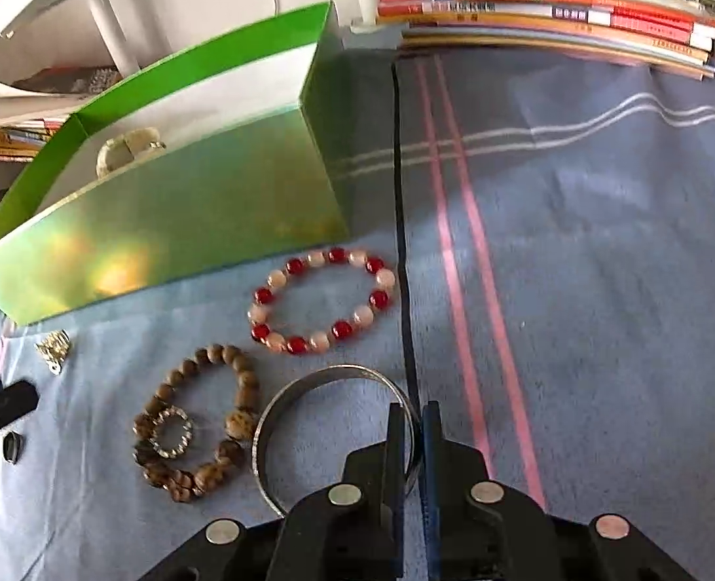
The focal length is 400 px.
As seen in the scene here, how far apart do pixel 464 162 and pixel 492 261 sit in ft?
0.24

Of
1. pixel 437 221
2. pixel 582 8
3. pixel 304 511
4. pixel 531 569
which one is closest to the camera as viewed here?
pixel 531 569

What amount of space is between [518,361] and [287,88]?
295 mm

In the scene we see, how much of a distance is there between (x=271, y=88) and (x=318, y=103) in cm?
19.0

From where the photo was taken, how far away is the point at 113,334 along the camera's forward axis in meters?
0.20

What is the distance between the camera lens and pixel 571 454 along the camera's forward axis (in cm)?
10.9

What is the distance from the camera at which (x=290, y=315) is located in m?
0.17

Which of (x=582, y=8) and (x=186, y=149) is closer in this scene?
(x=186, y=149)

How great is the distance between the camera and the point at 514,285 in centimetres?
15.2

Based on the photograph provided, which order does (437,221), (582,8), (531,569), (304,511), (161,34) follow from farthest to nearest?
(161,34)
(582,8)
(437,221)
(304,511)
(531,569)

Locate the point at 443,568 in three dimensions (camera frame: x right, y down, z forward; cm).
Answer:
(1.4, 4.9, 5.8)

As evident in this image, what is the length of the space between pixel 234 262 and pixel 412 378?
0.362 ft

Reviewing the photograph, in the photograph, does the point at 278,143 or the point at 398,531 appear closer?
the point at 398,531

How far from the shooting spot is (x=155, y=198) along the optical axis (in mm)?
161

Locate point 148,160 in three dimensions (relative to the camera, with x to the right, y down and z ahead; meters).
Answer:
(-0.088, -0.054, 0.145)

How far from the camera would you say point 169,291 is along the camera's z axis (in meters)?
0.20

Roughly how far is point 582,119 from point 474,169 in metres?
0.09

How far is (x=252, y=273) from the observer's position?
7.68 inches

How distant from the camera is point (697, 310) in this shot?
12.2 cm

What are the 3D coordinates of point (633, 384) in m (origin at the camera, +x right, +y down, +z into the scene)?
(0.097, 0.033, 0.115)

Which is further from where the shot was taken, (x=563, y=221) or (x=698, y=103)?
(x=698, y=103)

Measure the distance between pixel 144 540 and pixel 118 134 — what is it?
1.175ft

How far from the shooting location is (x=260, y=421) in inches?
5.58
